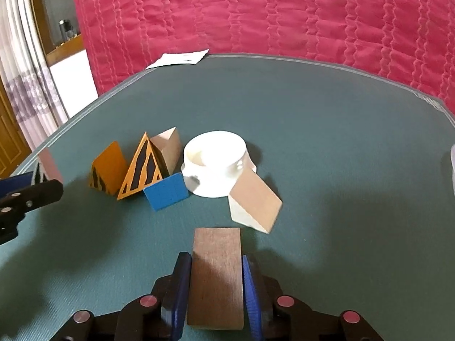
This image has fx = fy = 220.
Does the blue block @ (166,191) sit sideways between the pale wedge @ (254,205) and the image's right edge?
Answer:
no
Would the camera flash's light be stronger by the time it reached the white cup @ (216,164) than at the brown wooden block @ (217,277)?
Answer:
no
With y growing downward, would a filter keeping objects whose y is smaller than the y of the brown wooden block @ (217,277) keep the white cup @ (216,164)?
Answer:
yes
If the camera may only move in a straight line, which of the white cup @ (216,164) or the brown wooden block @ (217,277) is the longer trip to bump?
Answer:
the white cup
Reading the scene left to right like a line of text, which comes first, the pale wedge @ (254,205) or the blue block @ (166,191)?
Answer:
the blue block
